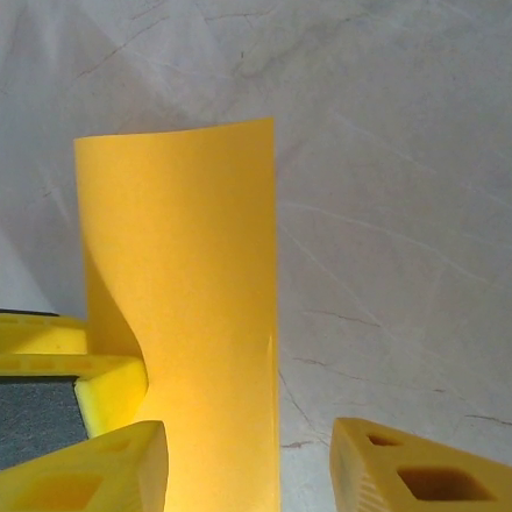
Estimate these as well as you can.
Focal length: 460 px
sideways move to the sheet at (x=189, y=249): Left: 21mm.
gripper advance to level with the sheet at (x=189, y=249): 89mm.
